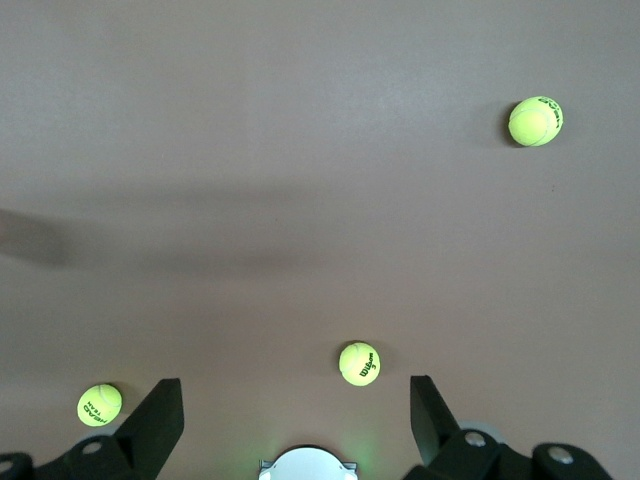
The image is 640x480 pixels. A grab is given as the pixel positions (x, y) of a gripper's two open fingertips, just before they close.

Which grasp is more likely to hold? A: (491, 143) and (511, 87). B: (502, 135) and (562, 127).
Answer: B

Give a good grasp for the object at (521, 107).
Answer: [[529, 152], [534, 90]]

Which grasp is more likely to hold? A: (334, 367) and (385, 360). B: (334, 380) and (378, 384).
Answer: A

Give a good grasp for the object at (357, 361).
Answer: [[334, 363], [384, 358]]

